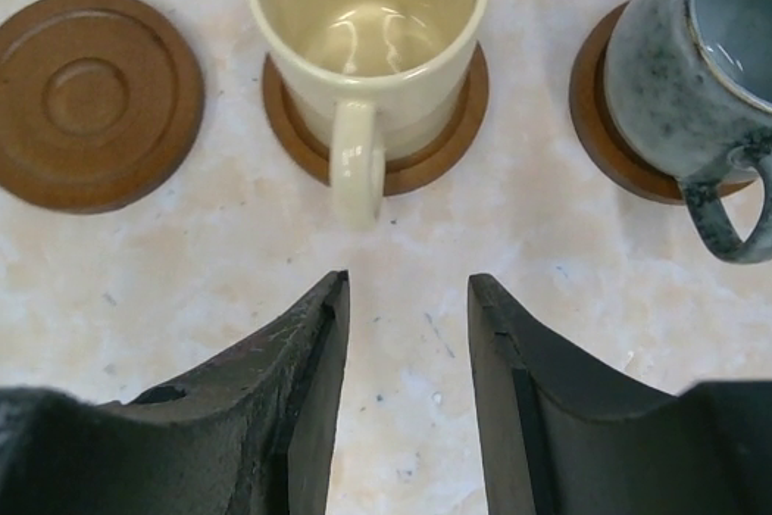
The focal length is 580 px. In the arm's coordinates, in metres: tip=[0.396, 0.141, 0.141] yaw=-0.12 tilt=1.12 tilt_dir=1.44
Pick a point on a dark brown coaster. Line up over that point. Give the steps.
Dark brown coaster: at (621, 164)
Going straight down, the gripper lands at: (406, 317)
Error right in the image: about 0.102 m
Error up in the image: about 0.072 m
Image right, in the arm's axes = (cos(yaw), sin(yaw)) = (cos(-0.12), sin(-0.12)) = (0.993, -0.120)
Image up, in the arm's axes = (-sin(yaw), cos(yaw)) = (0.120, 0.993)
Move = error right * image right + error up * image up = 0.102 * (0.993, -0.120) + 0.072 * (0.120, 0.993) = (0.110, 0.059) m
Target = tip + move = (0.396, 0.141) + (0.110, 0.059) = (0.506, 0.200) m
Length of the move = sqrt(0.110^2 + 0.059^2) = 0.125 m
Lined up before moving (within 0.02 m)? 0.125 >= 0.02, so no
